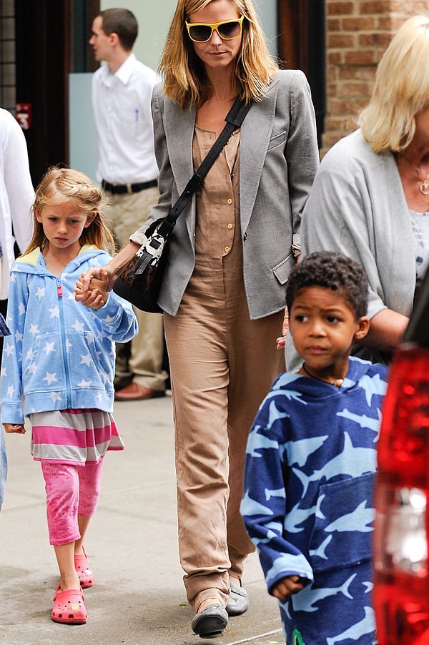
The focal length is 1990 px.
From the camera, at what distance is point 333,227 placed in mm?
5151

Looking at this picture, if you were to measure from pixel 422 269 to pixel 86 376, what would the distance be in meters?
1.99

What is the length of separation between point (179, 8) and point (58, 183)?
79 centimetres

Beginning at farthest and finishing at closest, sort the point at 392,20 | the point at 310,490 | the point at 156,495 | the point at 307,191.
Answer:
the point at 392,20 → the point at 156,495 → the point at 307,191 → the point at 310,490

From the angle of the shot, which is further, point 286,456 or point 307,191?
point 307,191

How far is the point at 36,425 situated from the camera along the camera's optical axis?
6819mm

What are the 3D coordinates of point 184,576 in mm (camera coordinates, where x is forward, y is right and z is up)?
(6485, -97, -828)

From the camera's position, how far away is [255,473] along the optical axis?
449 centimetres

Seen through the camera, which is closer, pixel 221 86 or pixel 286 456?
pixel 286 456

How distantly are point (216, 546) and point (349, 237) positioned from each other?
1625 mm

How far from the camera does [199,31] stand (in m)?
6.47

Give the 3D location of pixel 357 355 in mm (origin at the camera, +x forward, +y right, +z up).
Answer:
(5257, 377, -88)

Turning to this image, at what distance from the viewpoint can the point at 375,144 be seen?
5195 mm

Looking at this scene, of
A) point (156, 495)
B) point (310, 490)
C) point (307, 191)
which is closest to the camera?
point (310, 490)

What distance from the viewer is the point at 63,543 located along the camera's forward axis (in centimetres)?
671

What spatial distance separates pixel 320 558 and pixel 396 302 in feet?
2.91

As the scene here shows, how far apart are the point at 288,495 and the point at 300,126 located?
7.31 ft

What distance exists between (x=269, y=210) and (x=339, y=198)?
4.61 ft

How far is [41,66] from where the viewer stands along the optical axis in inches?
522

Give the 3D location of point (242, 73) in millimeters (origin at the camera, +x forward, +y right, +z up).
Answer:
(6566, 93, 823)

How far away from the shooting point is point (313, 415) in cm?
459

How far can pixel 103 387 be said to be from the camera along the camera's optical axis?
690 cm

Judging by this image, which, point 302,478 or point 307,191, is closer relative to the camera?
point 302,478
